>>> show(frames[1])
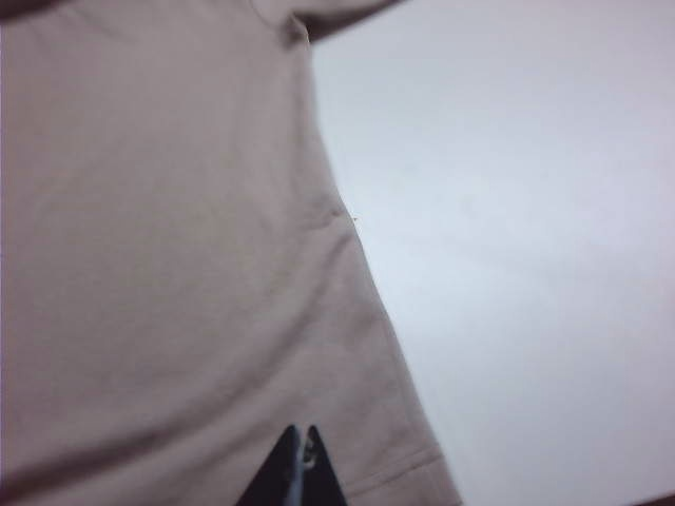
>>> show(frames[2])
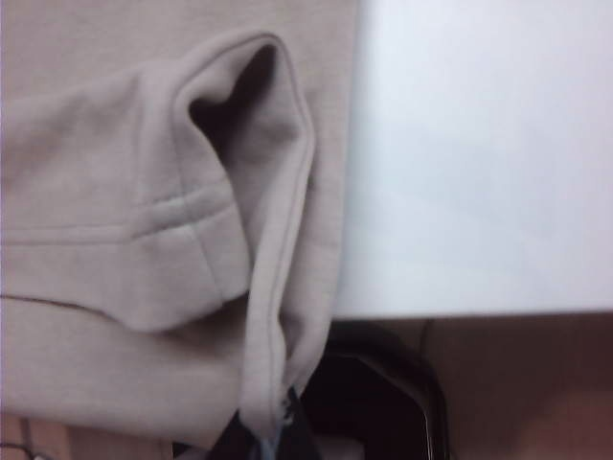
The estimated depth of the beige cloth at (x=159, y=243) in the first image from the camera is 31.8 cm.
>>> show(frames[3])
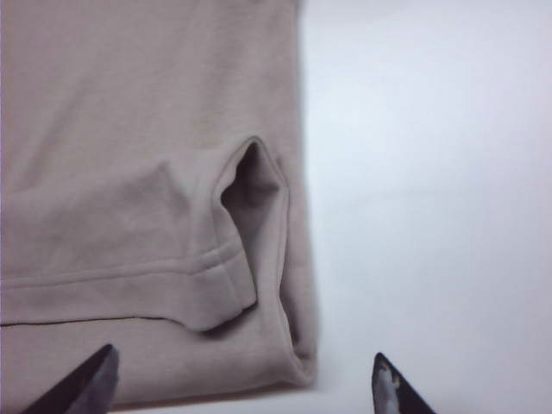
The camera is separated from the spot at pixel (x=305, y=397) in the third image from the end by 24.8 cm.
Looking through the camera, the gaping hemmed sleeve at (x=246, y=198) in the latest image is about 16.6 cm away.
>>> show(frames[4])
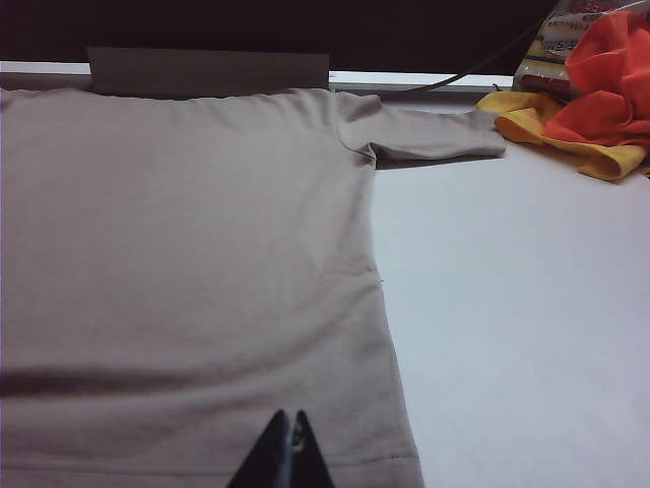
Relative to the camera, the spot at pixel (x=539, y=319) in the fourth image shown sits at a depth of 32.2 cm.
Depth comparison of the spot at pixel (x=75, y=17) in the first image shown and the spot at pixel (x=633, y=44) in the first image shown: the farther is the spot at pixel (x=75, y=17) in the first image shown.
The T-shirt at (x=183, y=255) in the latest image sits 36.7 cm from the camera.
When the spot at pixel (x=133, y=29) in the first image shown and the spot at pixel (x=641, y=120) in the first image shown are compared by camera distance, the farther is the spot at pixel (x=133, y=29) in the first image shown.
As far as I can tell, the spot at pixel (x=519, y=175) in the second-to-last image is 13.1 cm from the camera.
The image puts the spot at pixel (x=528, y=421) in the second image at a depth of 79.2 cm.
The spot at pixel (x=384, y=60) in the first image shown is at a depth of 38.6 cm.
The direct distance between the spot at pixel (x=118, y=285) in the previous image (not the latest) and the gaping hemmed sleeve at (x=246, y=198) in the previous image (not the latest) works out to 8.1 cm.
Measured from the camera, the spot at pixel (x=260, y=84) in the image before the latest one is 17.5 cm away.
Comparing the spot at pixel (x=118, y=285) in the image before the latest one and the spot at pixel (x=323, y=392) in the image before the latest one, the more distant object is the spot at pixel (x=118, y=285) in the image before the latest one.
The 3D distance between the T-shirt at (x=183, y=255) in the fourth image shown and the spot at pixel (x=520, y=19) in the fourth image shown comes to 63.9 cm.
